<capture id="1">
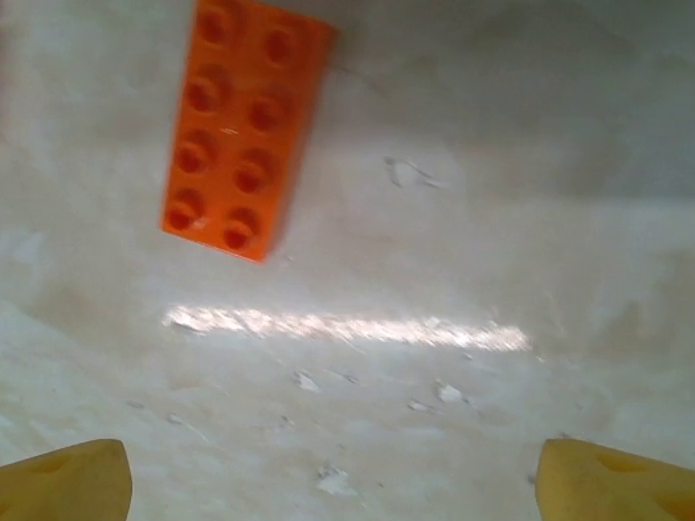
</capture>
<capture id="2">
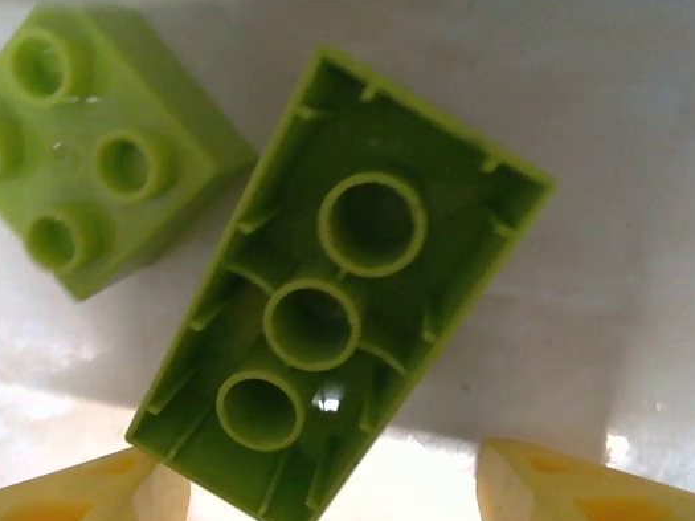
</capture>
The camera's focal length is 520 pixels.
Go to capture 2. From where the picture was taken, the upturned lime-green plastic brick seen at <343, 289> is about 2.5 in away.
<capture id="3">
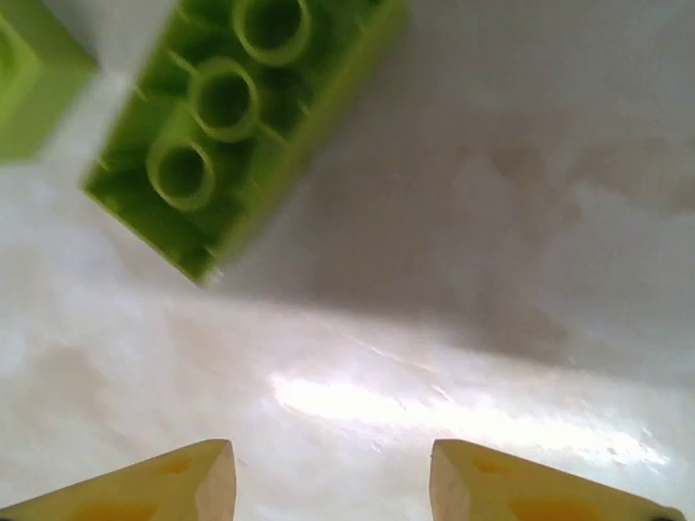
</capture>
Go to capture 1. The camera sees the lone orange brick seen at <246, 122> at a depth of 5.0 in.
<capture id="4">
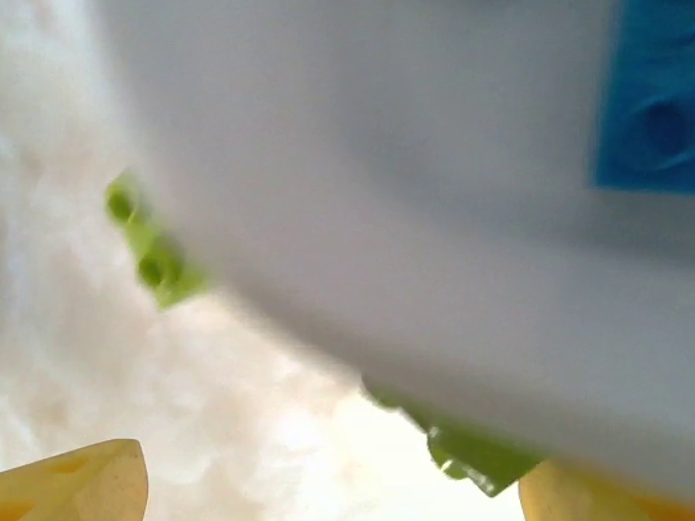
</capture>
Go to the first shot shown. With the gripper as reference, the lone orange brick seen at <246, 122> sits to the left.
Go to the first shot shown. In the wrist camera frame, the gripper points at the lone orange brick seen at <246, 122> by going up.
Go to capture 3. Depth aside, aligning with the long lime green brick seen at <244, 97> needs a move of 0.7 in to the left and 2.3 in up.
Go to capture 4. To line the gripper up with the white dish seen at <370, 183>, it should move 0.3 in to the right and 1.6 in up.
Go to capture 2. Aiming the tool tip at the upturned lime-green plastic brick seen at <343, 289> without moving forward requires 0.0 in to the right and 1.6 in up.
